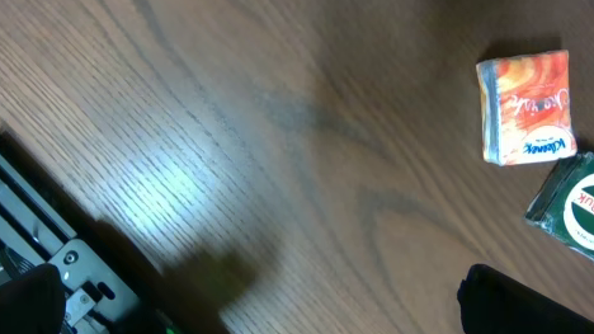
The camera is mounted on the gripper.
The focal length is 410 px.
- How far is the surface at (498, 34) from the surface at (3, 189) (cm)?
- 38.9 cm
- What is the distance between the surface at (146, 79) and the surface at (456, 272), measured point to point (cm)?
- 28.2 cm
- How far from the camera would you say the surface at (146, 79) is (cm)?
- 30.6 cm
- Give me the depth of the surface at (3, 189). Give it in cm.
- 29.2 cm
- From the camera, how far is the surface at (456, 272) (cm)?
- 33.5 cm
